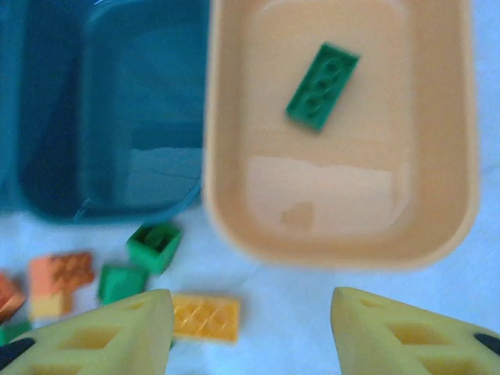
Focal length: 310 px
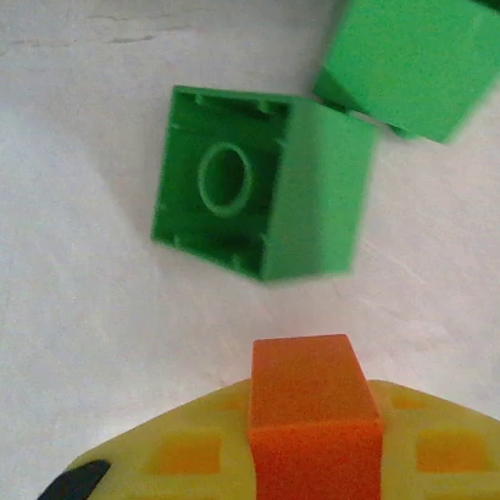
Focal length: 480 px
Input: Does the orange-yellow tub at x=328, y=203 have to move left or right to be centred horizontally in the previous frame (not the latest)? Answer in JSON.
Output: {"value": "left"}
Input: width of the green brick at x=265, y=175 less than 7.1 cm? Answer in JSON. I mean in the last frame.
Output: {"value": true}
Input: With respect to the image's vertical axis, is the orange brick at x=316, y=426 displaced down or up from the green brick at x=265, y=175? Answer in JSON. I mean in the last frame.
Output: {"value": "down"}
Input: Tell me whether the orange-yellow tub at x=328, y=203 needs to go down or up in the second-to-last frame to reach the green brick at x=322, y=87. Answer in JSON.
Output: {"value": "up"}
